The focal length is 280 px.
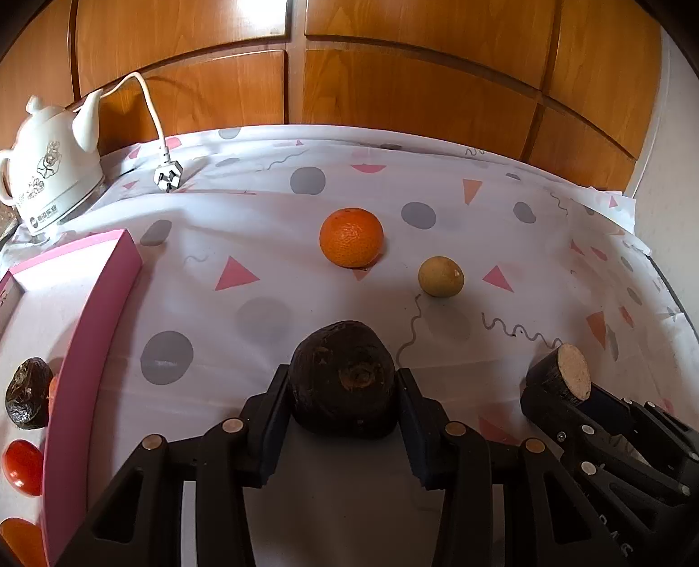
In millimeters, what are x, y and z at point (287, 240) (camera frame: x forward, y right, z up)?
(188, -43, 30)

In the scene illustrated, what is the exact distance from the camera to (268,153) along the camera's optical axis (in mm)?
309

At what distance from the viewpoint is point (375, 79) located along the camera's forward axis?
0.302 m

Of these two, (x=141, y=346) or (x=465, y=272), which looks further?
(x=465, y=272)

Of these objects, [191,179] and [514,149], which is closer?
[191,179]

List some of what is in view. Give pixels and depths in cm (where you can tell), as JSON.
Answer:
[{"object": "pink box", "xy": [92, 311]}, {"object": "dark round fruit", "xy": [343, 375], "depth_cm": 9.6}, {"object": "orange", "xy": [351, 237], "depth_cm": 16.1}, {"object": "worktop", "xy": [526, 257], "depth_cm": 21.3}]

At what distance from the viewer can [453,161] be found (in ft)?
1.106

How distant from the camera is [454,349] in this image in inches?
5.55

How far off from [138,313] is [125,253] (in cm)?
4.2

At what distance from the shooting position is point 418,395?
9.3 cm

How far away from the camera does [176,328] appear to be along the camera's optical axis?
12.6 centimetres

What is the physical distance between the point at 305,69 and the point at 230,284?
318mm

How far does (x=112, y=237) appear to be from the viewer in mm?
132

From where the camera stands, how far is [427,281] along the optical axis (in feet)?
0.532

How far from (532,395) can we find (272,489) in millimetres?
128

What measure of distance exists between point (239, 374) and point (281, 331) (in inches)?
1.23

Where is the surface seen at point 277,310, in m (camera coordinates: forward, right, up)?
(0.145, -0.039, -0.014)

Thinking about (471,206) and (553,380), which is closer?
(553,380)
